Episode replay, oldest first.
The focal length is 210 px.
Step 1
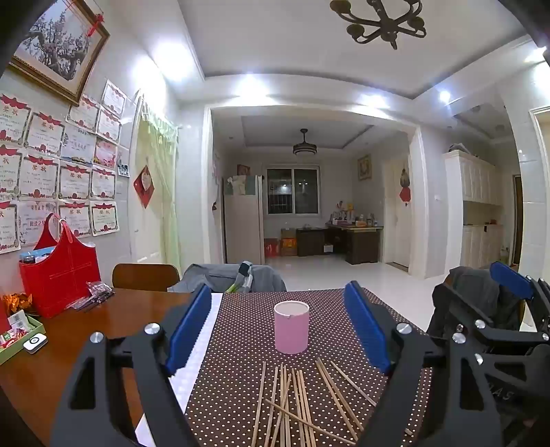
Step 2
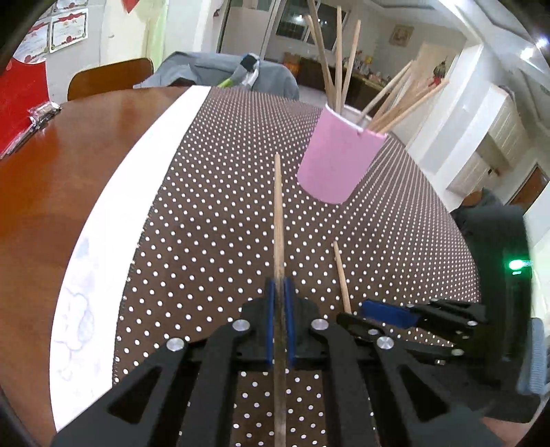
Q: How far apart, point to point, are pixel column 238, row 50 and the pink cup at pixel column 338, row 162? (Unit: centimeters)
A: 349.1 centimeters.
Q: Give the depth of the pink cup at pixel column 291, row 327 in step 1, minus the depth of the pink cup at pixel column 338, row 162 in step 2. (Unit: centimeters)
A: 21.0 centimeters.
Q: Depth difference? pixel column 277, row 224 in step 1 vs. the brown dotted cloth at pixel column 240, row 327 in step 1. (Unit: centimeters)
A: 455.3 centimeters.
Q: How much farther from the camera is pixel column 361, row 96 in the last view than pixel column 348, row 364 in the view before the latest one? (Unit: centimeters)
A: 248.6 centimeters.
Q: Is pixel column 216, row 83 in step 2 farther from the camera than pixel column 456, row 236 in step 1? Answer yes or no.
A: No.
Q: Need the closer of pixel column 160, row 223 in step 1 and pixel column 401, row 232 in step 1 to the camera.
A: Pixel column 160, row 223 in step 1.
